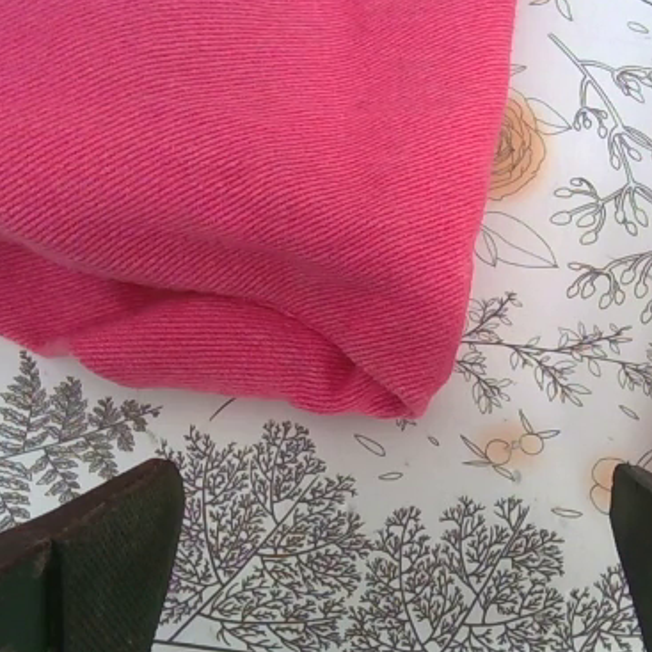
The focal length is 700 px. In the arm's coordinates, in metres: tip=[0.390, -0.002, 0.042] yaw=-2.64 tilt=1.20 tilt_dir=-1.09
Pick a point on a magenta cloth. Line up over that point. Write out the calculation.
Magenta cloth: at (199, 174)
Where the gripper would land: (387, 499)
Gap right in the image ≈ -0.043 m
Gap up in the image ≈ 0.061 m
Image right, in the arm's axes = (cos(yaw), sin(yaw)) = (cos(-2.64), sin(-2.64)) = (-0.877, -0.481)
Image up, in the arm's axes = (-sin(yaw), cos(yaw)) = (0.481, -0.877)
Move = gap right * image right + gap up * image up = -0.043 * (-0.877, -0.481) + 0.061 * (0.481, -0.877) = (0.067, -0.033) m
New position = tip + move = (0.390, -0.002) + (0.067, -0.033) = (0.457, -0.035) m
Distance to move = sqrt(0.067^2 + (-0.033)^2) = 0.075 m
Lined up before the move (within 0.02 m)? 0.075 >= 0.02, so no
